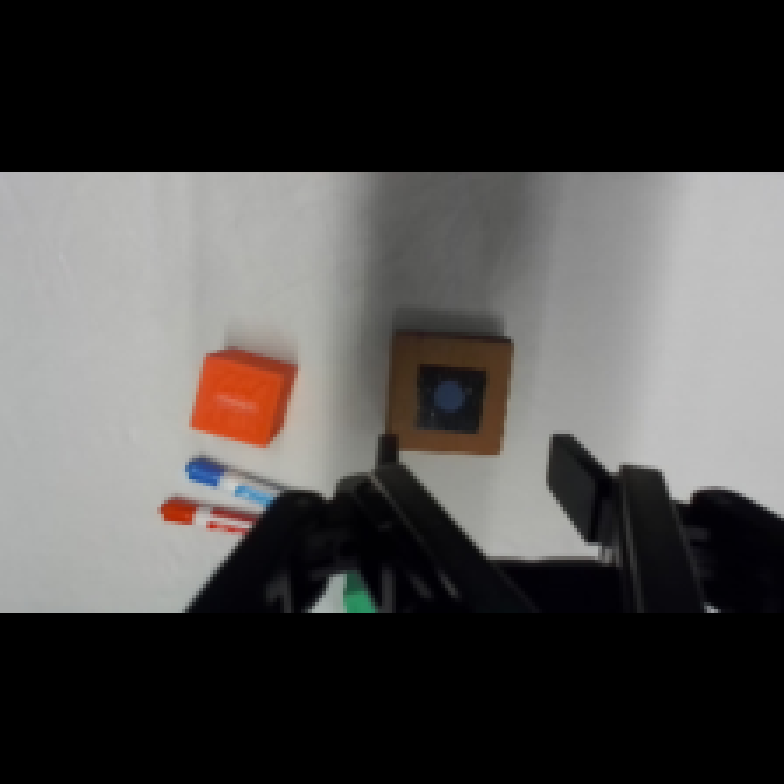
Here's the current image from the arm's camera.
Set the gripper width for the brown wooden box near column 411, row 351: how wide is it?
87 millimeters.
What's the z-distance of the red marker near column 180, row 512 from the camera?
352 millimeters.
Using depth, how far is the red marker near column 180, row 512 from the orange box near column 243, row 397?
130 millimeters.
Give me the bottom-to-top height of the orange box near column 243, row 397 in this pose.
50 millimeters.
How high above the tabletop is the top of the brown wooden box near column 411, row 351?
38 millimeters.
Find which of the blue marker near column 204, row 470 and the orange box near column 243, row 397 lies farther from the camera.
The blue marker.
